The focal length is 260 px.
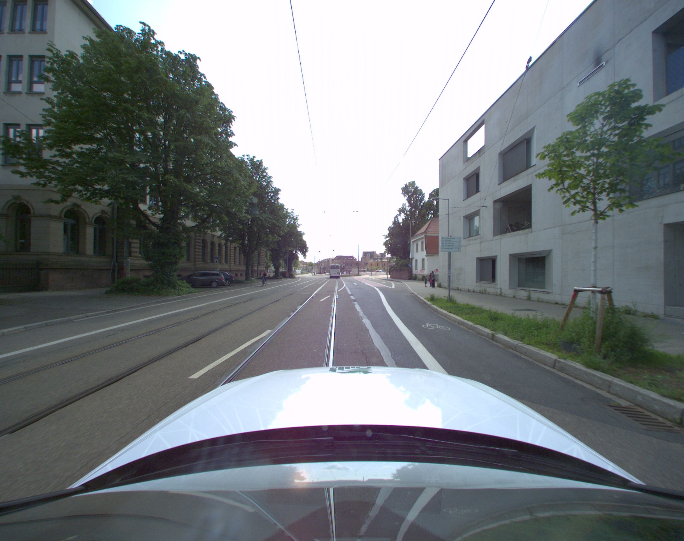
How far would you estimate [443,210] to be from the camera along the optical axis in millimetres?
26498

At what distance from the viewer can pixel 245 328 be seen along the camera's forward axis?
22.6 ft

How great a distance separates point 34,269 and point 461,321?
24049mm

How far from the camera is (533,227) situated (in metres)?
14.0

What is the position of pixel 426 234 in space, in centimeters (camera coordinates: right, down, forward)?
(1325, -568, 4237)

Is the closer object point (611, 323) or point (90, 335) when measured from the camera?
point (611, 323)

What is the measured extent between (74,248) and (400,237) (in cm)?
5361

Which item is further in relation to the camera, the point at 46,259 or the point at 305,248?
the point at 305,248

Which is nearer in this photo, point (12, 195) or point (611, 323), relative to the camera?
point (611, 323)

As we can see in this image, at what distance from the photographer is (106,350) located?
4.98 meters

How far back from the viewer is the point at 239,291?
19.3 meters

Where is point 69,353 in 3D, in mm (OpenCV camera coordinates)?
(-5294, 1579, 4876)

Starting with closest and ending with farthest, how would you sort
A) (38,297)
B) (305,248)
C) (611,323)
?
1. (611,323)
2. (38,297)
3. (305,248)

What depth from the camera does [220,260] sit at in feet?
124

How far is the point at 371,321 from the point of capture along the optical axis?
8.02 meters

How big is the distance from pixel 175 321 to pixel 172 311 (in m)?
2.72

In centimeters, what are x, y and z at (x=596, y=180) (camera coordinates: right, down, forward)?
(454, -159, 466)

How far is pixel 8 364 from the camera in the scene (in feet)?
14.0

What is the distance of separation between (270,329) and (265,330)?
142mm

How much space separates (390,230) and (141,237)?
186ft

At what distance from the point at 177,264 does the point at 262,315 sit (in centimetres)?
1195

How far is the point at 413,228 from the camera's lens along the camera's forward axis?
64132mm

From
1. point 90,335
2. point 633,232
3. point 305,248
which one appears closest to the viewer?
point 90,335
